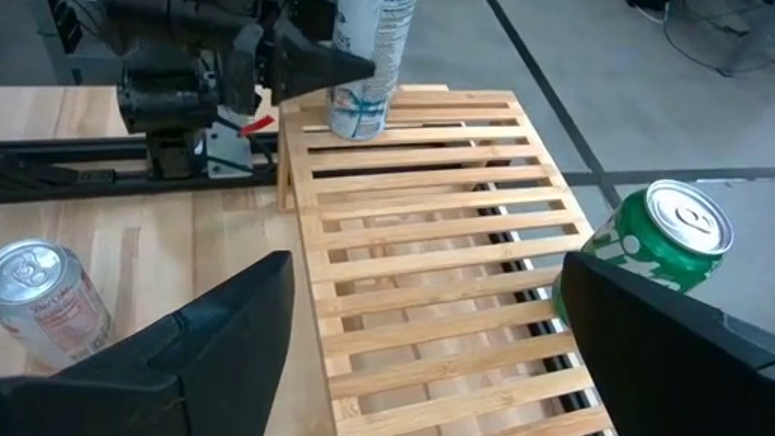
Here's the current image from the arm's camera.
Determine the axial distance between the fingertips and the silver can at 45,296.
approximately 20.7 centimetres
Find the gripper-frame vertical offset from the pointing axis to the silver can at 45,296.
13.8 centimetres down
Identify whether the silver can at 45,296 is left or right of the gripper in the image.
left
